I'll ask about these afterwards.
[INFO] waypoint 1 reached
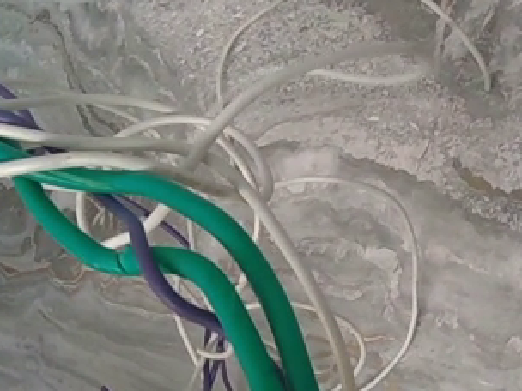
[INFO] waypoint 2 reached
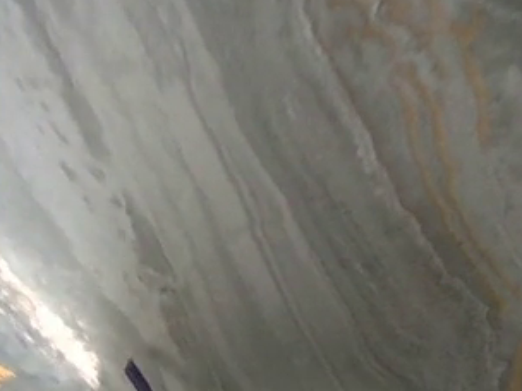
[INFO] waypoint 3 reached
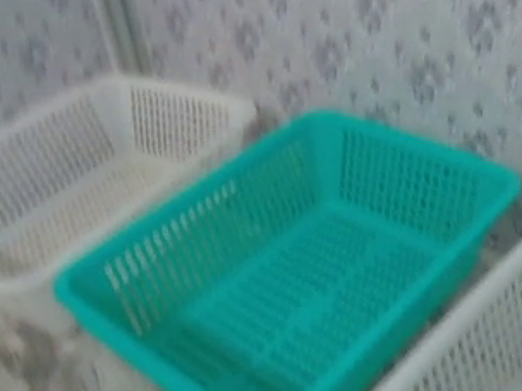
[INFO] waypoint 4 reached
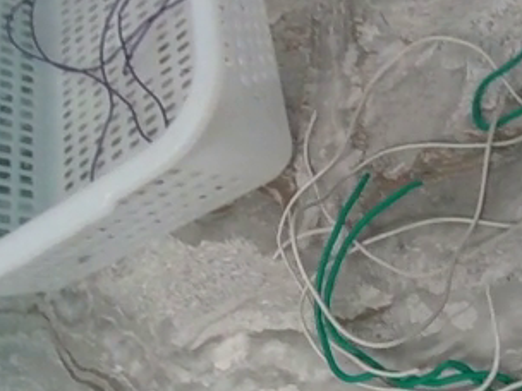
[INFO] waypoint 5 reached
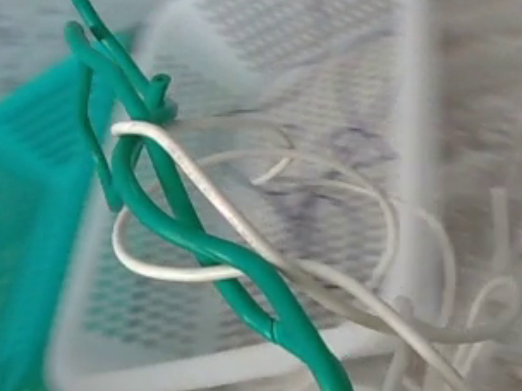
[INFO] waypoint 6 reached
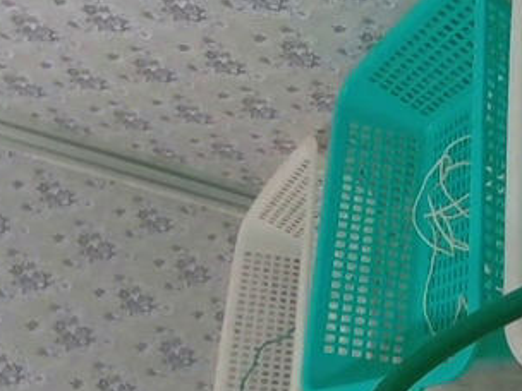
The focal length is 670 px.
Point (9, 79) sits 0.84 metres from the camera.
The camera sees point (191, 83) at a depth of 0.79 metres.
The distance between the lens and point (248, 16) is 0.68 metres.
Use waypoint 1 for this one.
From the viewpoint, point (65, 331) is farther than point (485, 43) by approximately 0.11 metres.
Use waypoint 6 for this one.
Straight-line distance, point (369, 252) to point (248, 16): 0.27 metres.
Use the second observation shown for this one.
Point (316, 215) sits 0.10 metres from the camera.
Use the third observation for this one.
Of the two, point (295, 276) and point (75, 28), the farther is point (75, 28).
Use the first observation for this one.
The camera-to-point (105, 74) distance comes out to 0.31 metres.
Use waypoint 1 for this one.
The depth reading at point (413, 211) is 0.21 metres.
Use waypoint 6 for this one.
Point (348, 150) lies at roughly 0.71 metres from the camera.
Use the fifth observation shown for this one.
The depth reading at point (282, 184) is 0.53 metres.
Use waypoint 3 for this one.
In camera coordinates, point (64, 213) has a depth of 0.83 metres.
